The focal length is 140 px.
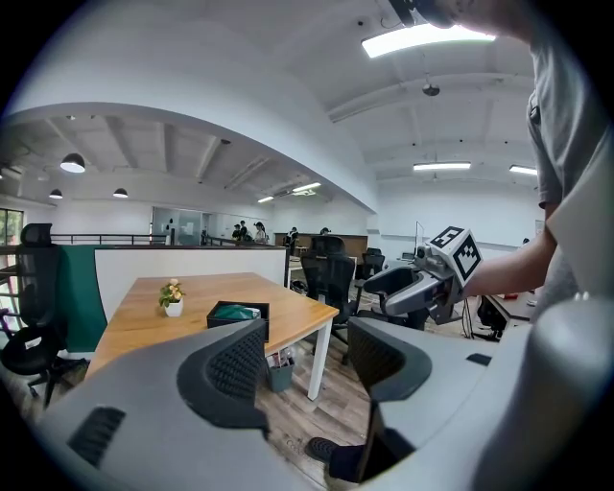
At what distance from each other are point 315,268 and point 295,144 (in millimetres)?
1699

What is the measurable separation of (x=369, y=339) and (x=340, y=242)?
3.626 ft

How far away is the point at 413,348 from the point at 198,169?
6.384 m

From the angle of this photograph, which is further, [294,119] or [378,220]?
[378,220]

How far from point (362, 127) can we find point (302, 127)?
1446 mm

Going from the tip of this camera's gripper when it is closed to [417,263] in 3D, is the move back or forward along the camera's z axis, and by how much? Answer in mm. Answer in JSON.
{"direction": "forward", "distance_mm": 120}

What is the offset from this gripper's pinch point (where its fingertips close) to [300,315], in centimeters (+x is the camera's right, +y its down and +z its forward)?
(-3.2, 28.1, 54.9)

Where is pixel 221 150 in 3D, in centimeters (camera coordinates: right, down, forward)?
(-239.9, -272.8, 331.7)

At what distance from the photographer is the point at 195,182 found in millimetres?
4564

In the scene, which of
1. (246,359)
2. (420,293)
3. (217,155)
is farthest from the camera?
(217,155)

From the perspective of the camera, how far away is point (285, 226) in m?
5.604

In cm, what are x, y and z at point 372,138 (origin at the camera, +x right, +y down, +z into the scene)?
(149.6, -240.9, 262.9)

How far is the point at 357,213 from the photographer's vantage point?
4563 mm

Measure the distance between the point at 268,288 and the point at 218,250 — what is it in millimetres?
596

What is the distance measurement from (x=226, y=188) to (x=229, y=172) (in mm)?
1041

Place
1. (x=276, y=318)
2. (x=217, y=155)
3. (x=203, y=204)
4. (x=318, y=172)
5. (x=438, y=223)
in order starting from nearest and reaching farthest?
(x=276, y=318), (x=318, y=172), (x=438, y=223), (x=217, y=155), (x=203, y=204)

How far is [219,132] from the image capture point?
1.147m

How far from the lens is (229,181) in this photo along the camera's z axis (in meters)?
5.227

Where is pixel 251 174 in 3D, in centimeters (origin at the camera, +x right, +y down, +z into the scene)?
(-189.1, -253.1, 460.1)

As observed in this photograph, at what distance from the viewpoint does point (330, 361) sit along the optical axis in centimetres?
116.8

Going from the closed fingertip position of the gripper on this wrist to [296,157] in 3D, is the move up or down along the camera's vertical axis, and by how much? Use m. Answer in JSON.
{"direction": "up", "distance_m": 1.260}

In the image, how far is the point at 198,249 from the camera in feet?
3.442

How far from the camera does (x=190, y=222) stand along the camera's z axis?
15.696ft

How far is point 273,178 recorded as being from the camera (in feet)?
16.501

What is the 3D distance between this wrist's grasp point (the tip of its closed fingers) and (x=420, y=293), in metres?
0.170
